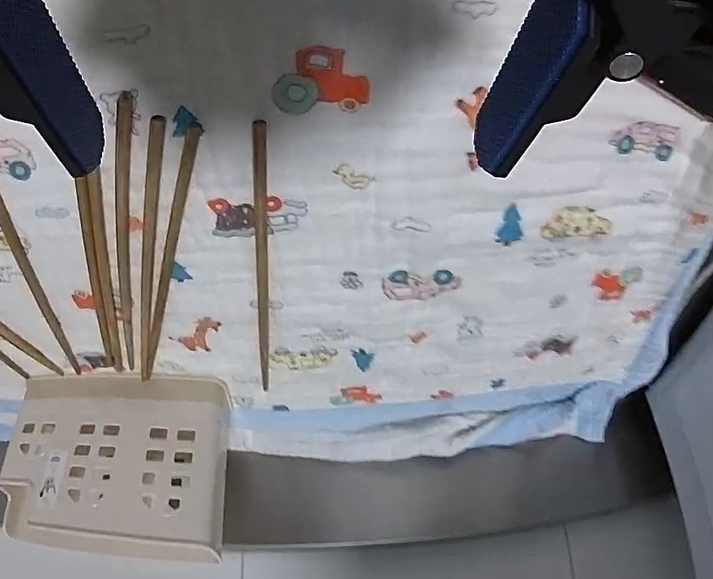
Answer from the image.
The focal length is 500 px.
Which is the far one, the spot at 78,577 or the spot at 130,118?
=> the spot at 78,577
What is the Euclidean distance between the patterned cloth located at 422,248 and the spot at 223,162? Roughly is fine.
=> 13 cm
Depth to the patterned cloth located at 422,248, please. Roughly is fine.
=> 30 cm
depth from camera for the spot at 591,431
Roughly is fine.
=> 48 cm
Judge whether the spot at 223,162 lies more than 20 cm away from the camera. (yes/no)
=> yes
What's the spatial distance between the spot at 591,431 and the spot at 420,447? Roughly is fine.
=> 19 cm
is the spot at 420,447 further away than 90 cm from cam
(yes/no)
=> no
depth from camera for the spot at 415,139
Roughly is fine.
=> 25 cm
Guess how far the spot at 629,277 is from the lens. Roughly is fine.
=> 34 cm
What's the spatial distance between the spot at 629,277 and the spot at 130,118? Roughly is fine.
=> 35 cm
